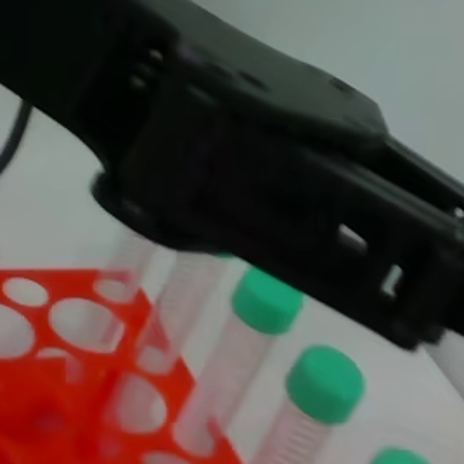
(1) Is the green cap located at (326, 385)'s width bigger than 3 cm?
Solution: no
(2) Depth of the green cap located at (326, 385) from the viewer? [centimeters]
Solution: 28.7
